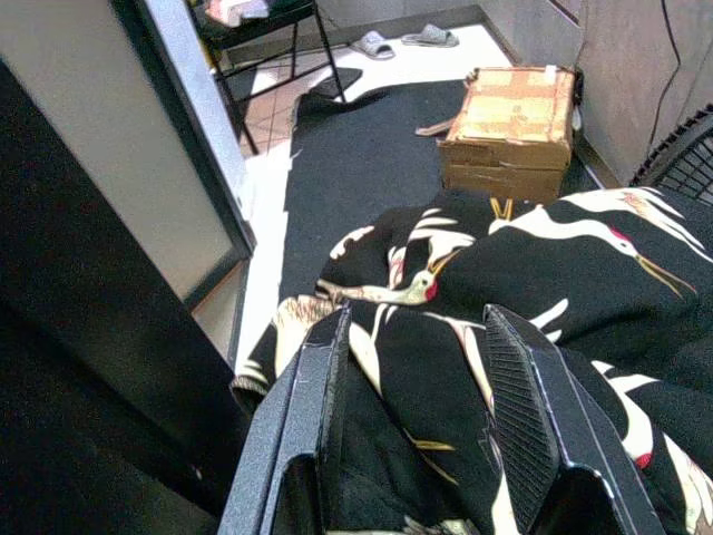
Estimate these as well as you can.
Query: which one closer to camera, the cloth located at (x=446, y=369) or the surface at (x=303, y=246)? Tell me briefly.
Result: The cloth located at (x=446, y=369) is nearer the lens.
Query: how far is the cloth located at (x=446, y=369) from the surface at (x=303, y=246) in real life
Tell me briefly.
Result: roughly 992 mm
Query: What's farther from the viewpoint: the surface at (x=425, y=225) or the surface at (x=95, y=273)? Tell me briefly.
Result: The surface at (x=425, y=225) is further.
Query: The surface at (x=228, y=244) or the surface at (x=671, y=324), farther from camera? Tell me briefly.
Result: That would be the surface at (x=228, y=244).
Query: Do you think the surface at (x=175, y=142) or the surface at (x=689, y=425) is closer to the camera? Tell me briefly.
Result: It looks like the surface at (x=689, y=425) is nearer.
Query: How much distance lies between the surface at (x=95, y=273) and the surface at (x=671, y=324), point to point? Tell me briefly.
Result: Roughly 304 mm in a straight line.
